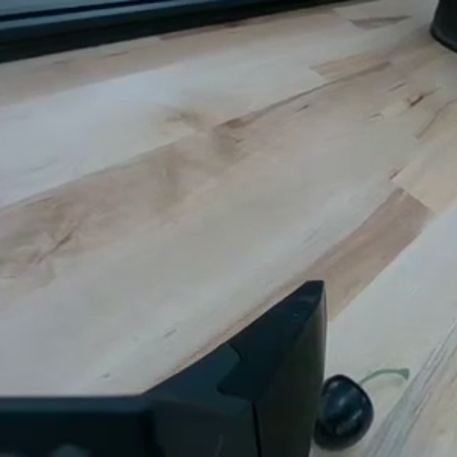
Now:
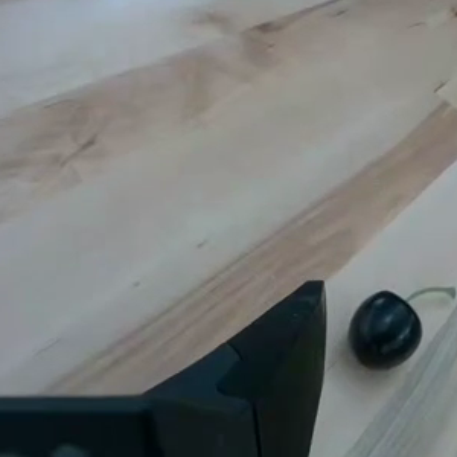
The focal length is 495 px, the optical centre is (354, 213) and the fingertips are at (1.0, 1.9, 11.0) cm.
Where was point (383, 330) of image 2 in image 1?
[337, 413]
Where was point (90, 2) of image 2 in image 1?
[72, 104]
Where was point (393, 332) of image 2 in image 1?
[347, 414]
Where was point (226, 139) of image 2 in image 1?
[194, 231]
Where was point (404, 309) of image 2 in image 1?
[357, 393]
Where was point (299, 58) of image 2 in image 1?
[265, 151]
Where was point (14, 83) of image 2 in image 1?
out of view
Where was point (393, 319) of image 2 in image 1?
[346, 402]
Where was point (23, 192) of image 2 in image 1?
[1, 288]
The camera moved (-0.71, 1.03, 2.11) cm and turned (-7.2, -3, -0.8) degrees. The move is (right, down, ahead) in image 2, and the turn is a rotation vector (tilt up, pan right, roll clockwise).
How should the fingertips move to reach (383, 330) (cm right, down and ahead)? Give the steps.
Match in image 1: (337, 413)
Lens distortion: small
Corrected for the turn = (337, 413) rotated by (7.2, 3, 0.8) degrees = (361, 344)
Shift in x = 361 - 383 = -22 px
Pixels from centre = 361 - 354 = 7 px
Depth = (focal length * move right - pixels from centre * move ahead) / shift = (495 * (-0.71) - 7 * 2.11) / (-22) = (-351.45 - 14.77) / (-22) = -366.22 / (-22) = 16.6 cm
Right of the camera = (x - centre x) * depth / focal length = (383 - 354) * 16.6 / 495 = 1.0 cm
Down from the camera = (y - centre y) * depth / focal length = (330 - 213) * 16.6 / 495 = 3.9 cm
Offset = (right, down, depth) - fingertips = (1.0, 3.9, 16.6) - (1.0, 1.9, 11.0) = (0.0, 2.0, 5.6) cm
Is that point where the fingertips would close? no
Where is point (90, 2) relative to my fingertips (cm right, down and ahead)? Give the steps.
Match in image 1: (72, 104)
Lens distortion: small
Corrected for the turn = (72, 104) rotated by (7.2, 3, 0.8) degrees = (98, 37)
Shift in y = 37 - 2 = 35 px
Pixels from centre = 37 - 213 = -176 px
Depth = (focal length * move down - pixels from centre * move ahead) / shift = (495 * 1.03 - (-176) * 2.11) / 35 = (509.85 - (-371.36)) / 35 = 881.21 / 35 = 25.2 cm
Right of the camera ~ -13.6 cm
Down from the camera ~ -10.9 cm
Offset = (right, down, depth) - fingertips = (-13.6, -10.9, 25.2) - (1.0, 1.9, 11.0) = (-14.6, -12.8, 14.2) cm
Is that point where the fingertips would close? no
